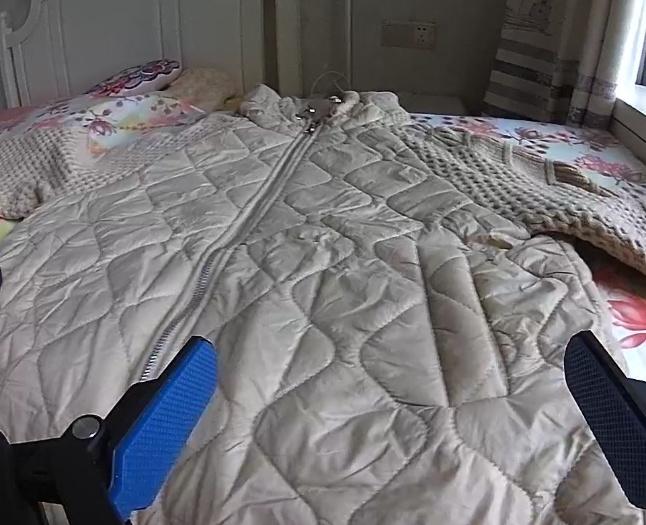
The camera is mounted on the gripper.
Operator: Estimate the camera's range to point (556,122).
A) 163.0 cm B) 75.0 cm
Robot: B
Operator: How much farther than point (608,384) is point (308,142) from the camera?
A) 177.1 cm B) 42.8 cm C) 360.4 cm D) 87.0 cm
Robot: B
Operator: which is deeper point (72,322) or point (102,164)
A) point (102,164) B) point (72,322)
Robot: A
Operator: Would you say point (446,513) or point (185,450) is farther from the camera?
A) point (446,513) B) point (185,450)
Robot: B
